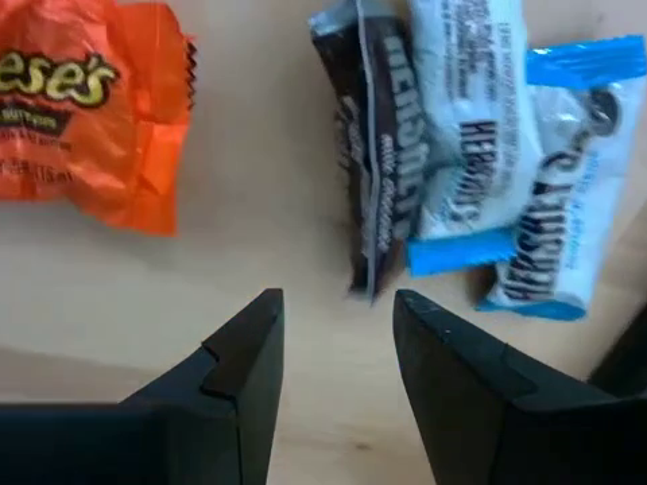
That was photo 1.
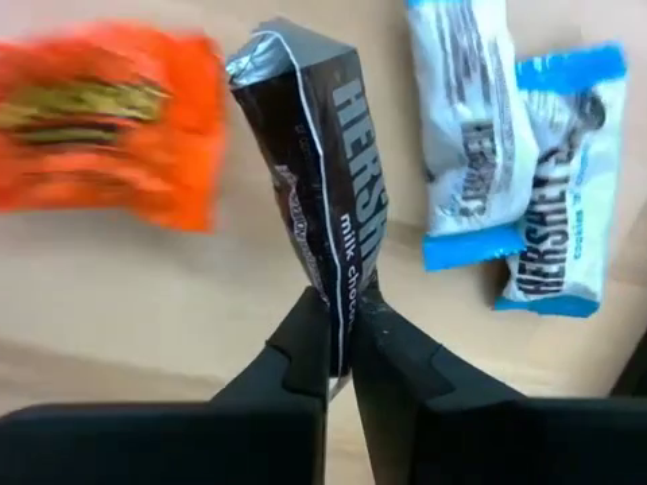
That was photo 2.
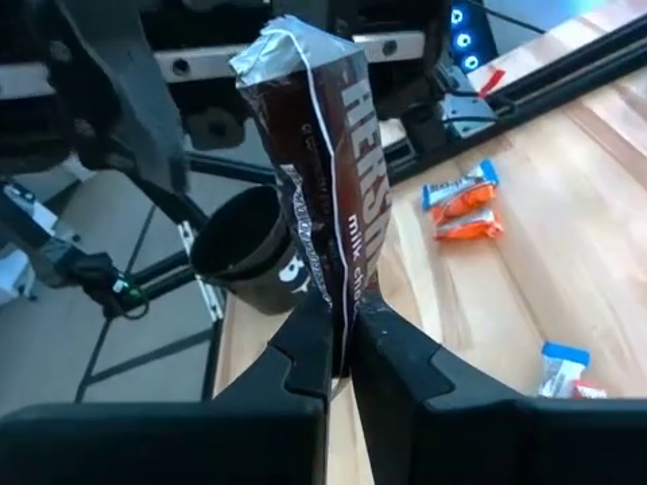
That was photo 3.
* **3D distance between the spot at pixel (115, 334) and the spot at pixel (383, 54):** 103.7 inches.
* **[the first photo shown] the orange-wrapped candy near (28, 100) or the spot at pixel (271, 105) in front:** The orange-wrapped candy near (28, 100).
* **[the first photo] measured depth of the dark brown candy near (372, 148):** 4.0 inches.
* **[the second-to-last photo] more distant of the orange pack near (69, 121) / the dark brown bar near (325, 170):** The orange pack.
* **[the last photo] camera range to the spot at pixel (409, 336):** 3.1 inches.
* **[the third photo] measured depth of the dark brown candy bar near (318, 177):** 3.1 inches.
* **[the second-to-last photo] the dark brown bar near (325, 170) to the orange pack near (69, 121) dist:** 3.1 inches.
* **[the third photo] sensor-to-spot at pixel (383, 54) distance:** 6.7 inches.
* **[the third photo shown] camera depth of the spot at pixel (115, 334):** 95.9 inches.
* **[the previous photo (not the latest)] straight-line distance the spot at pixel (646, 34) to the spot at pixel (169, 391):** 7.8 inches.
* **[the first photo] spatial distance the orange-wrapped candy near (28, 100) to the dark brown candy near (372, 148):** 3.0 inches.
